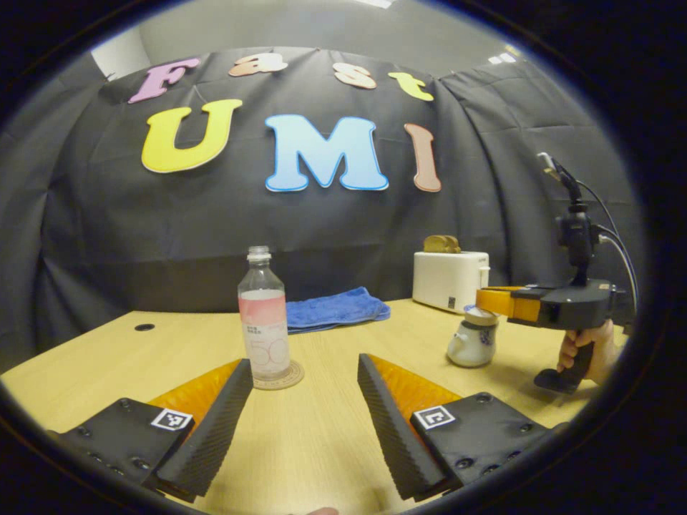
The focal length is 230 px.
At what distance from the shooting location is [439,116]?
816 mm

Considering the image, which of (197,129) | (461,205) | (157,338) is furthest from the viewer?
(461,205)

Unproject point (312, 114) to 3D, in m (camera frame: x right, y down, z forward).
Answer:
(-0.075, -0.546, 0.622)

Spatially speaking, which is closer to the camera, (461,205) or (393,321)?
(393,321)

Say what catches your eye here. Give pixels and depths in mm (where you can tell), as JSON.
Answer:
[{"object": "wooden table", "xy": [328, 429], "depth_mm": 184}, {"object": "round coaster", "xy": [290, 378], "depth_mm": 293}, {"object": "white teapot", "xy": [470, 347], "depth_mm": 284}, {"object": "clear water bottle", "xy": [263, 322]}]

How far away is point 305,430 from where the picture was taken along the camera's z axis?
0.181 meters

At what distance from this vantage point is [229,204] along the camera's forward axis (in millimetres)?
566

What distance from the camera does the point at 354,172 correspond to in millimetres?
662

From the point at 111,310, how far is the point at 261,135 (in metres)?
0.862

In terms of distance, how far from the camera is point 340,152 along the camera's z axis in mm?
646

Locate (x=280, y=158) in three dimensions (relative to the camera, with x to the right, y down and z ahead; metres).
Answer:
(-0.172, -0.331, 0.592)

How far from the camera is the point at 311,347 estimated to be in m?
0.410

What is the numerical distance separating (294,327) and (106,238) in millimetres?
686

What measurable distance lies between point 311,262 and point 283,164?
1.097ft

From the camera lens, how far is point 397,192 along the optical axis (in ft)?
2.365

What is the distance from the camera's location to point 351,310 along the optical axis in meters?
0.569

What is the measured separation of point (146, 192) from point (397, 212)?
0.804 metres

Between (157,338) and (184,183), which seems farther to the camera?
(184,183)
